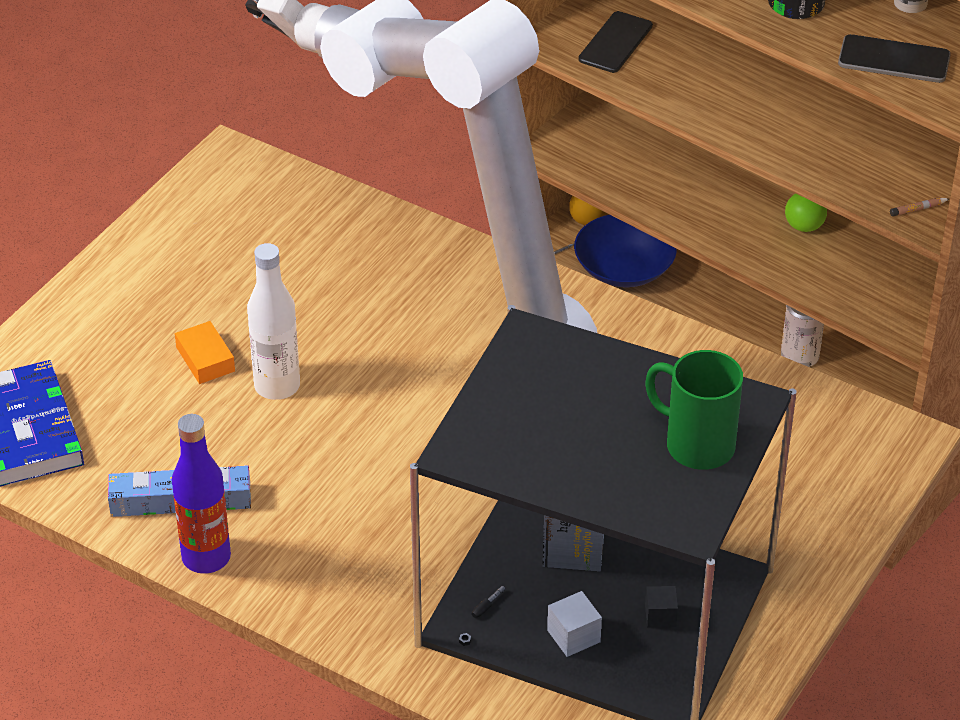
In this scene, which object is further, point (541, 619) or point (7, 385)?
point (7, 385)

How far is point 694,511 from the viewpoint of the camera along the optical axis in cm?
262.7

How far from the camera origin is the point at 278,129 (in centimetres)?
503.6

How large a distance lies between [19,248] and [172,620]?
1.002m

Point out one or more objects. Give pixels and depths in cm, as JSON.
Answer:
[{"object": "block", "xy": [204, 352], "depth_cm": 320.0}]

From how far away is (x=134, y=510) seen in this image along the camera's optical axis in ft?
9.929

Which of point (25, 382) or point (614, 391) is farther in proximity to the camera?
point (25, 382)

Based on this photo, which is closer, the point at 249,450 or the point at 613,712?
the point at 613,712

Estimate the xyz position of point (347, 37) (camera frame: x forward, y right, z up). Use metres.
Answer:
(2.983, -0.161, 0.391)

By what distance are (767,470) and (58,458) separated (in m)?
0.888

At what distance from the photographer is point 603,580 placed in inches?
116.01

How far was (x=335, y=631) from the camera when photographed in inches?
114.36

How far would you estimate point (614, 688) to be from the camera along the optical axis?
9.290 ft

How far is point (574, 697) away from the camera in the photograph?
9.296 feet

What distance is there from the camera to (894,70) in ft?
11.912

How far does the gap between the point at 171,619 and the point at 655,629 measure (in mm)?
1429

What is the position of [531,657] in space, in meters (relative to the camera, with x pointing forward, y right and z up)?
(2.863, 0.060, -0.346)

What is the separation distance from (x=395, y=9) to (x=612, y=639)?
2.663 feet
